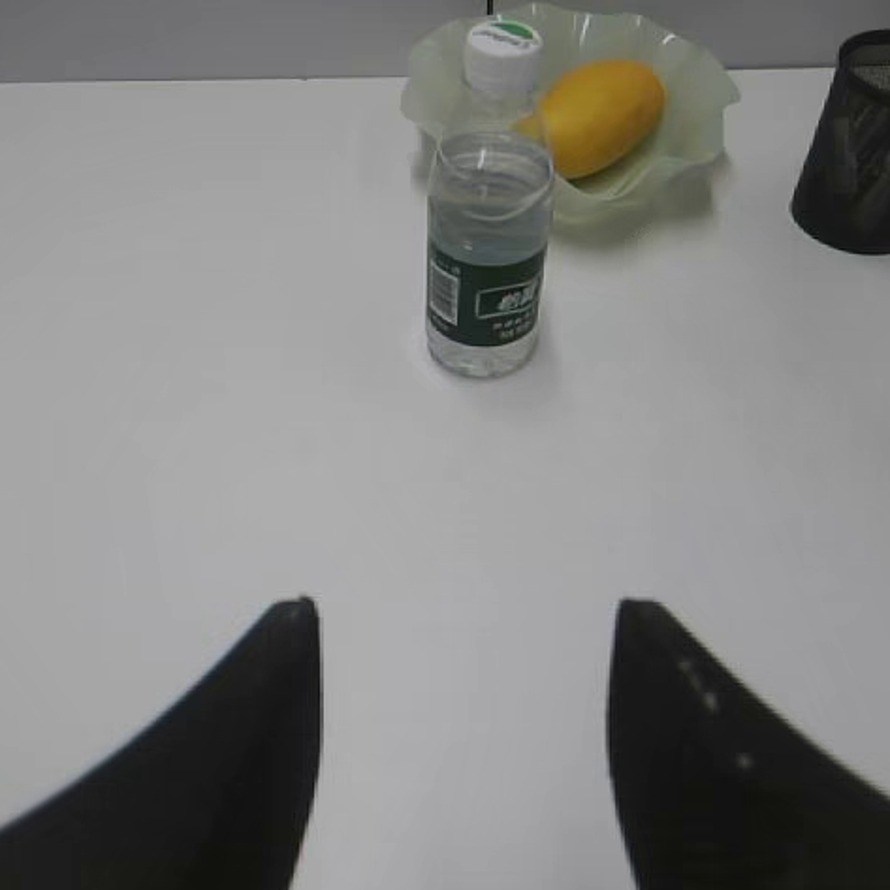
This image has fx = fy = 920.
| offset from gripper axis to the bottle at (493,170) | Right: 18 millimeters, up: 32 millimeters |
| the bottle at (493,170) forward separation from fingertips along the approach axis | 317 millimeters |
